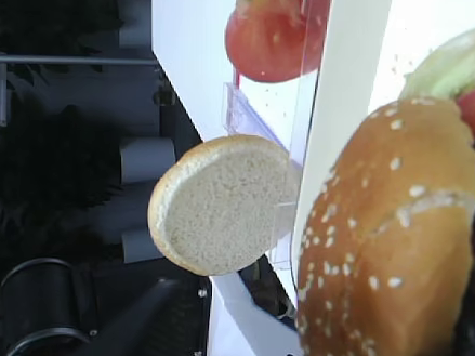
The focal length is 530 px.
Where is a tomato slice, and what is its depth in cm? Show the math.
Position in the image: (277, 24)
Endpoints: (236, 7), (328, 7)
Size in the image = 328 - 236 = 92 px
True size ≈ 4.2 cm
Depth = focal length · true size / size in the image = 530 · 4.2 / 92 = 24.2 cm
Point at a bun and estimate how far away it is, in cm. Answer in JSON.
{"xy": [387, 258], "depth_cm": 10.4}
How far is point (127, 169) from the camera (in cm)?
359.0
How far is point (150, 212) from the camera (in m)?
0.273
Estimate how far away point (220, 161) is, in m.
0.271
